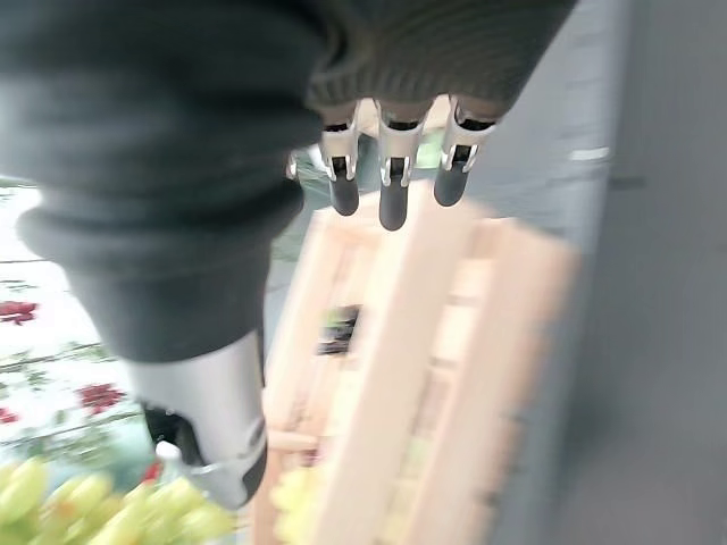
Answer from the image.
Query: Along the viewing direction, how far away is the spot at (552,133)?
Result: 335 mm
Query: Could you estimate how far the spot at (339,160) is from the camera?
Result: 153 mm
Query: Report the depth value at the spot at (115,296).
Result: 55 mm
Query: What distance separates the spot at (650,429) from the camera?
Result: 219 mm
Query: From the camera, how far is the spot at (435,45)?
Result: 64 mm
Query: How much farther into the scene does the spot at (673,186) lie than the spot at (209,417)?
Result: 178 mm
